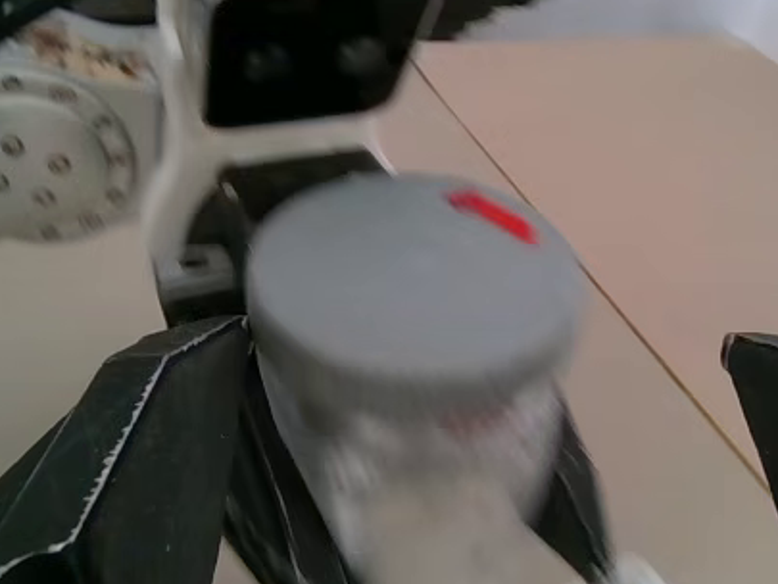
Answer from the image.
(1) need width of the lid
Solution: I'd say 46 mm.
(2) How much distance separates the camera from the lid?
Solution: About 101 mm.
